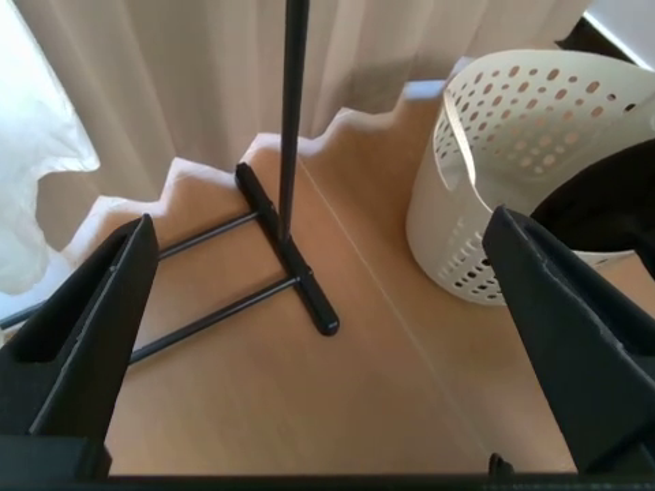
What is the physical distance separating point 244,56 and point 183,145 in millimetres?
234

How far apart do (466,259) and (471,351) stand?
0.726 ft

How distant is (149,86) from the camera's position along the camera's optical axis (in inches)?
28.71

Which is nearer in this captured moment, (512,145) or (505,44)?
(512,145)

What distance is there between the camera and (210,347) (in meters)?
0.806

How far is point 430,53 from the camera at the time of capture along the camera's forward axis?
1.028 metres

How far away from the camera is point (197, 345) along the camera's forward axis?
0.804m

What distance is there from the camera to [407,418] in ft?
2.600

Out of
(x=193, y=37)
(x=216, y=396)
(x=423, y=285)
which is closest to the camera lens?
(x=193, y=37)

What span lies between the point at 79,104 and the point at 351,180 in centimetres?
57.6

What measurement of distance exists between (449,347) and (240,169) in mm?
550

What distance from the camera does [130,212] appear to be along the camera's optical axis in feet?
2.974

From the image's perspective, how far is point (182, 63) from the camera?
0.692 meters

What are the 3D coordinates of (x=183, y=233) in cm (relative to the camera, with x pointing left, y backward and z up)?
(29.8, -90.2, 2.4)

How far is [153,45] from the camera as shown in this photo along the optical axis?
2.169 ft

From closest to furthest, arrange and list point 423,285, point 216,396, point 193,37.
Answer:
point 193,37
point 216,396
point 423,285

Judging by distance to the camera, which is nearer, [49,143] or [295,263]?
[49,143]

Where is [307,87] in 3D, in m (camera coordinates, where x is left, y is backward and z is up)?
(0.039, -0.857, 0.302)

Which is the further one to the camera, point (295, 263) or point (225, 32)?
point (295, 263)

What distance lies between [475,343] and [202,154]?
25.70 inches

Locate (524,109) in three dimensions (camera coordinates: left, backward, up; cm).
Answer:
(-36.9, -87.0, 25.6)

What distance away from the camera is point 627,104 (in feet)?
2.597

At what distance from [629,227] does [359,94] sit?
1.939ft
